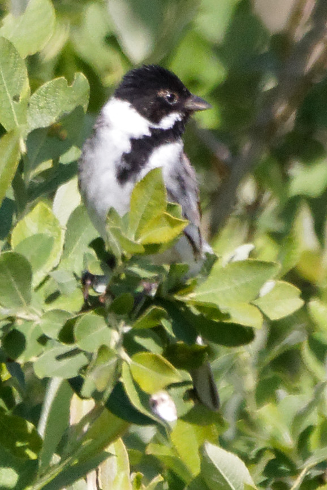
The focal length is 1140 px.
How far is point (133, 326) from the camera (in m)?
0.288
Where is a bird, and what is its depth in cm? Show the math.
Location: (140, 152)
Edges: (129, 73), (211, 409)
Size in the image = √((211 - 129)² + (409 - 73)²) = 346 px
True size ≈ 13.0 cm
Depth = focal length · true size / size in the image = 1140 · 13.0 / 346 = 42.8 cm
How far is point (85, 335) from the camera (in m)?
0.283
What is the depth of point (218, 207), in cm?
47.9
